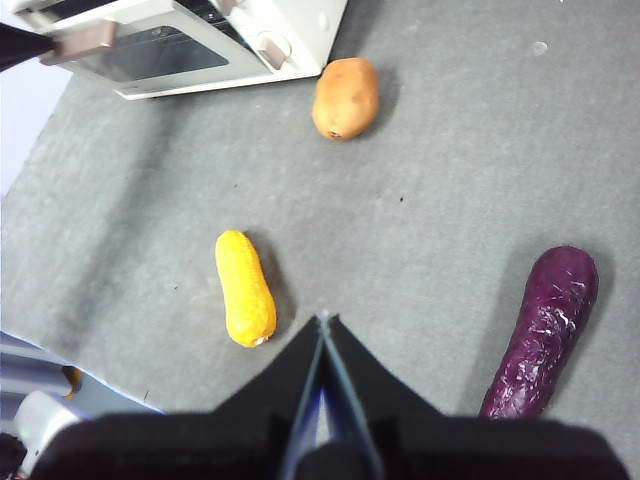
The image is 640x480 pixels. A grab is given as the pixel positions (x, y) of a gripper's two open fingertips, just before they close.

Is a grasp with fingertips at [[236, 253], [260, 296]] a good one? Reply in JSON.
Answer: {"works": false, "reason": "too_narrow"}

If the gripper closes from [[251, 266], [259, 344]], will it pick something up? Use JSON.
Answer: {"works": false, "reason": "too_narrow"}

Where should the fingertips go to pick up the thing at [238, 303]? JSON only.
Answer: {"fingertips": [[221, 296], [285, 274]]}

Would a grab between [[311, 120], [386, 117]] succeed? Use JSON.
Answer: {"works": true}

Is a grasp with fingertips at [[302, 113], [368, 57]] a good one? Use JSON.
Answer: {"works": false, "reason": "slips"}

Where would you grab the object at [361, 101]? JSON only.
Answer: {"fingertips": [[312, 124], [389, 87]]}

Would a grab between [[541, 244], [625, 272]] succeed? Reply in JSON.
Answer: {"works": false, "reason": "slips"}

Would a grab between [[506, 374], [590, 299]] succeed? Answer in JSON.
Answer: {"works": false, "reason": "too_narrow"}

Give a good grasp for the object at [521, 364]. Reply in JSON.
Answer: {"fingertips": [[503, 322], [596, 356]]}

